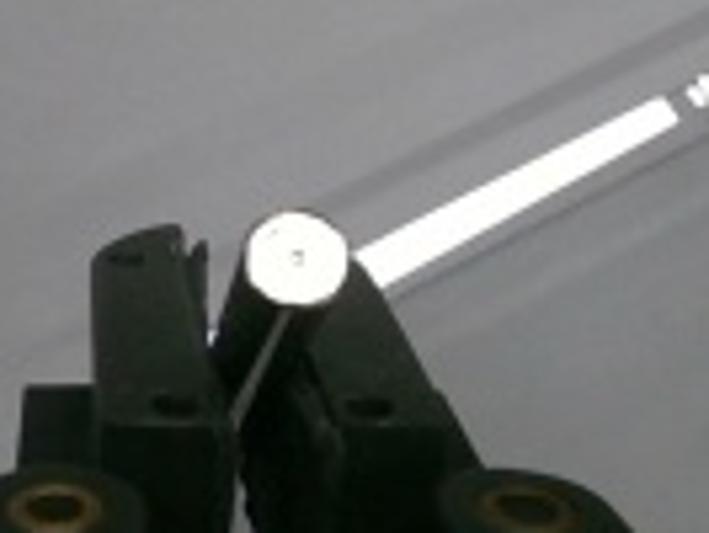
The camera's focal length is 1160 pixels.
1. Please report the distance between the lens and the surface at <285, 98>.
I'd say 6.6 in.
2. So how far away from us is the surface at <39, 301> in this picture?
About 5.8 in.
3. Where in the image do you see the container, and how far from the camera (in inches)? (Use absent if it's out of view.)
absent
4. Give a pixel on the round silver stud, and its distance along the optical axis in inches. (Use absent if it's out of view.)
<290, 258>, 3.4 in
